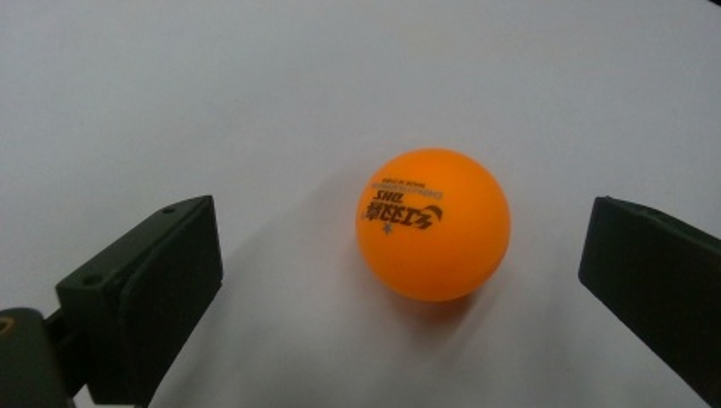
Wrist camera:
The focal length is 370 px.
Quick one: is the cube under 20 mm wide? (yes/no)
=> not in frame
How wide must the gripper open to fit around the orange ball?
=> approximately 37 mm
